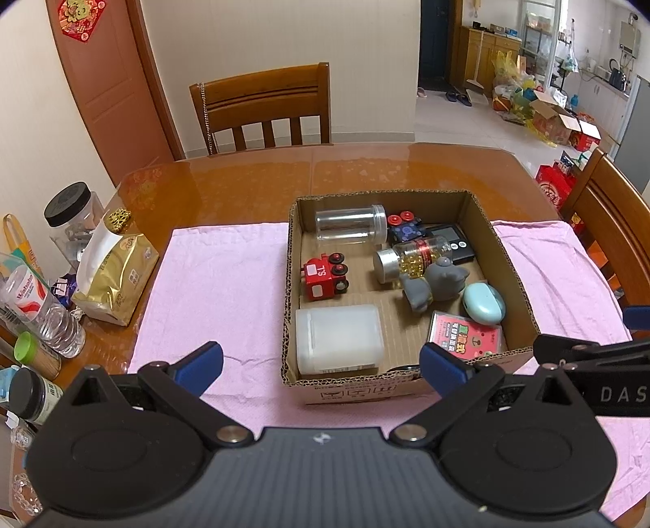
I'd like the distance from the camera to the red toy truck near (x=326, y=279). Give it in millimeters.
about 333mm
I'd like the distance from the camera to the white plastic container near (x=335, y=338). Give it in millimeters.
about 281mm
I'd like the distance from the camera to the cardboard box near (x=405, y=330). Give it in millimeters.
about 325mm
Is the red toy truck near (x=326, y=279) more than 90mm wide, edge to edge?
no
